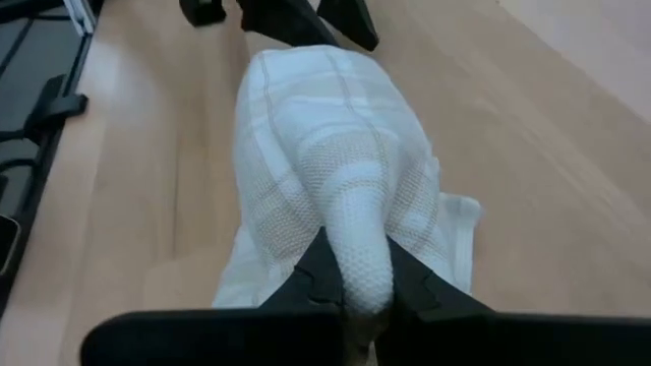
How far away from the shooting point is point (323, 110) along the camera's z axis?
13.0 cm

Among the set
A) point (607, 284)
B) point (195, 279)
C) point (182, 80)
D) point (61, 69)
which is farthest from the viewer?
point (61, 69)

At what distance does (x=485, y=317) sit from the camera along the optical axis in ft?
0.122

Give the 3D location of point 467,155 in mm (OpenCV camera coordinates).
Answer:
(91, -20, 213)

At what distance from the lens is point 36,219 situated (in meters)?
0.248

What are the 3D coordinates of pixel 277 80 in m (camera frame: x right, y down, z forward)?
(-0.022, -0.046, 0.146)

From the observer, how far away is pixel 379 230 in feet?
0.296

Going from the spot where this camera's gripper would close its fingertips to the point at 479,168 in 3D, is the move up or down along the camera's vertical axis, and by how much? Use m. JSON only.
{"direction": "up", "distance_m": 0.029}

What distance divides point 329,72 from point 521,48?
198 mm

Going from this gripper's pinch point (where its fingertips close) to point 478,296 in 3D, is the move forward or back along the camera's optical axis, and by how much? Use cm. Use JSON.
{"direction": "forward", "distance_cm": 5.6}

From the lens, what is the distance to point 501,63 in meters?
0.255

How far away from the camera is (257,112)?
0.137 metres

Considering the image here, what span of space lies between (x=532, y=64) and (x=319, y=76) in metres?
0.193

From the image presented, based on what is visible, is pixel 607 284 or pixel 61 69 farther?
pixel 61 69

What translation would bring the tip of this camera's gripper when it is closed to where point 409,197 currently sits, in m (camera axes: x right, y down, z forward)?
(0.020, -0.014, 0.011)

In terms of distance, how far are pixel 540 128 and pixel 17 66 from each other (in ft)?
1.778

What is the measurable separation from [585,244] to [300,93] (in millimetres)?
164

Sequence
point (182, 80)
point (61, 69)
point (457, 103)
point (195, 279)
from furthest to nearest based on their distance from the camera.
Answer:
point (61, 69), point (182, 80), point (457, 103), point (195, 279)

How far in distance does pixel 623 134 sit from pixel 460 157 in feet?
0.320

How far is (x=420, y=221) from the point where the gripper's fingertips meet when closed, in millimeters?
25

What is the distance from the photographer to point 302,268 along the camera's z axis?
0.076 metres

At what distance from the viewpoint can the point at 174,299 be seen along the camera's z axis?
193 mm

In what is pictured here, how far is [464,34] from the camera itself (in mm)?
283

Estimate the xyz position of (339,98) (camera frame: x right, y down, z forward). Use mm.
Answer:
(6, -37, 139)

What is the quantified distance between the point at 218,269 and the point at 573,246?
0.196 metres

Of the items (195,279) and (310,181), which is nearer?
(310,181)

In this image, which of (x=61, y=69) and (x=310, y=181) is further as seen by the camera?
(x=61, y=69)
